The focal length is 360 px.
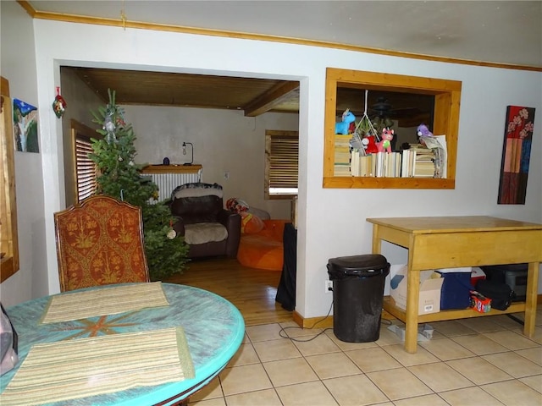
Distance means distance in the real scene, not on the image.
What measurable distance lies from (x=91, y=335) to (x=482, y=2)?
2635 mm

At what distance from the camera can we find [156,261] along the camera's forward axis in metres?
3.71

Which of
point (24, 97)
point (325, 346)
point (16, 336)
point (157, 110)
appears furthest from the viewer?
point (157, 110)

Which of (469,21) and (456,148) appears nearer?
(469,21)

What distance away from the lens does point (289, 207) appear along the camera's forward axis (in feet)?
23.3

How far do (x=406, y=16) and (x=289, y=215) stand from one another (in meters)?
5.05

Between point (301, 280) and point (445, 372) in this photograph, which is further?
point (301, 280)

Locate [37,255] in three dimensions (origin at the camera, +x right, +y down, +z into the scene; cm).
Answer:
(-150, 33, 232)

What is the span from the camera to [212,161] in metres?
6.54

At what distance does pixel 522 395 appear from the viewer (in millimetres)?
2162

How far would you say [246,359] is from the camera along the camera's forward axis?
256cm

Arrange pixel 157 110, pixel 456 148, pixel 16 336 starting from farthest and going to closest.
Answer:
pixel 157 110 → pixel 456 148 → pixel 16 336

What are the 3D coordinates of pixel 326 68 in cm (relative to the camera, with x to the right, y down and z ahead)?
(45, -108, 292)

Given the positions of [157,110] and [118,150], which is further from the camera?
[157,110]

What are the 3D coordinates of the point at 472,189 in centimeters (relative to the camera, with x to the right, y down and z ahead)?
(191, -13, 344)

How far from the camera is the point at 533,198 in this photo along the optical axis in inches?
144

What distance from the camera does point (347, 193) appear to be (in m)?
3.09

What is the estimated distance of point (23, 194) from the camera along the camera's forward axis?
2.09 meters

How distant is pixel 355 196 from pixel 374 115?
1152 mm

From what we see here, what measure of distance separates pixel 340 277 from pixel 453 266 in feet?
2.72

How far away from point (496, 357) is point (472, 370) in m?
0.34

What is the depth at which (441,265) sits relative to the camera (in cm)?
266

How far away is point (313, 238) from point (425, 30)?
1763mm
